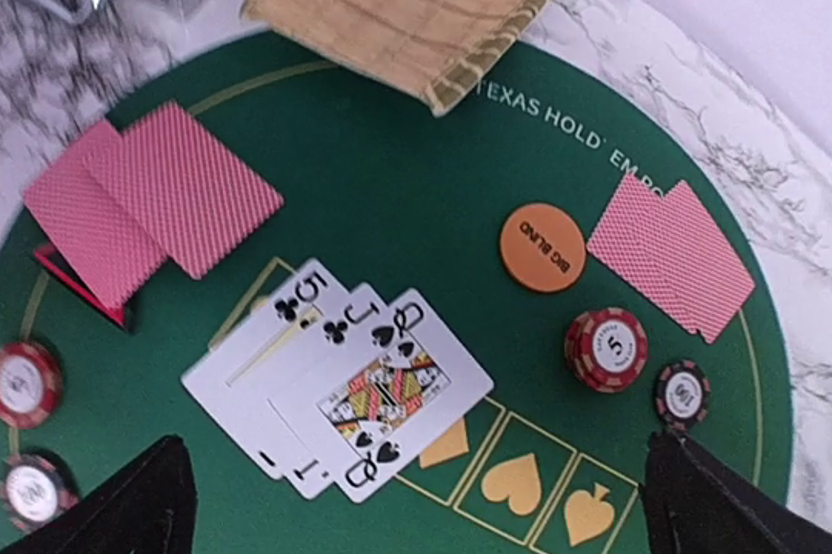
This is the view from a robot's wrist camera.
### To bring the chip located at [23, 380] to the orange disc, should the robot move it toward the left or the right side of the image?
right

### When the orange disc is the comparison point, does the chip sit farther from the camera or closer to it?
closer

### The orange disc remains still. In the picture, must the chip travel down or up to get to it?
up

